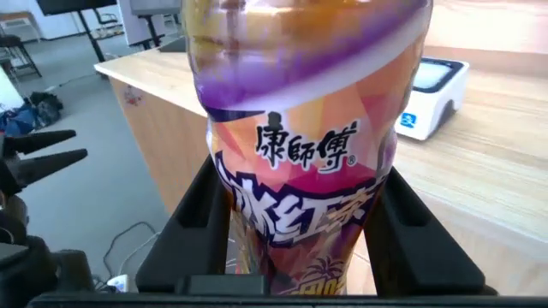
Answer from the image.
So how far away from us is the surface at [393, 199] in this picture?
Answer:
91 mm
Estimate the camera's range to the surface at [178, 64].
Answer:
869 mm
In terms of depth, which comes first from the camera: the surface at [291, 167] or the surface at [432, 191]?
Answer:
The surface at [291, 167]
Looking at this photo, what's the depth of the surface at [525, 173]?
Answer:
303 mm
